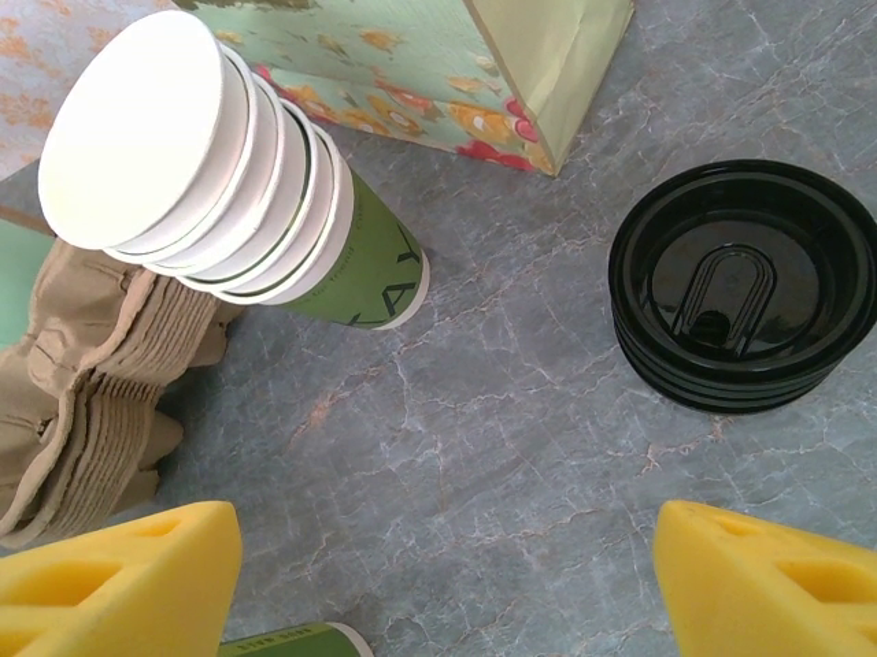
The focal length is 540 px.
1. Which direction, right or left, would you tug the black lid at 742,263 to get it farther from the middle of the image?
right
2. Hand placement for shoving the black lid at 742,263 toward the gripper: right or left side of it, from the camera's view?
right
